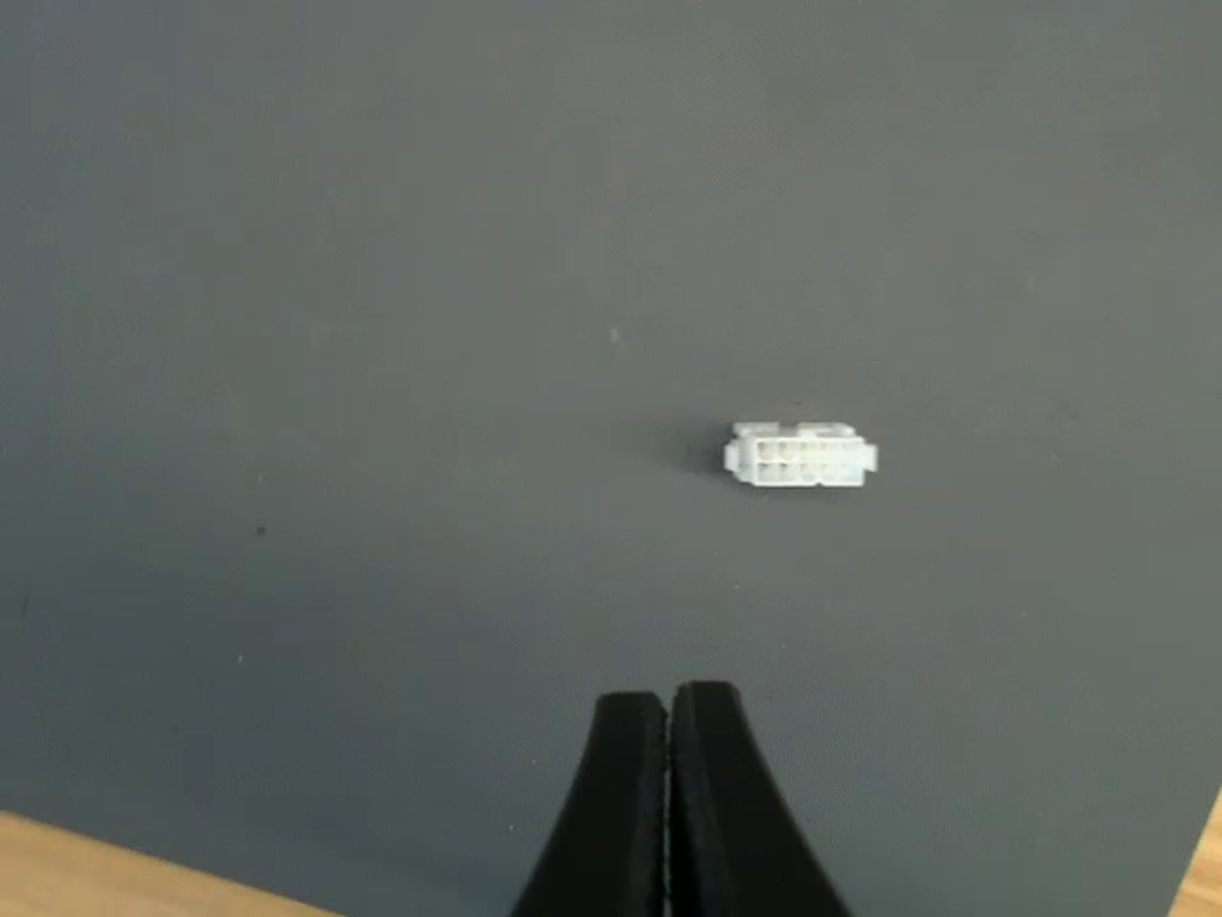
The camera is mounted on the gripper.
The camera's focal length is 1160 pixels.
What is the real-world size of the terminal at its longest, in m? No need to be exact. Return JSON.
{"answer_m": 0.03}
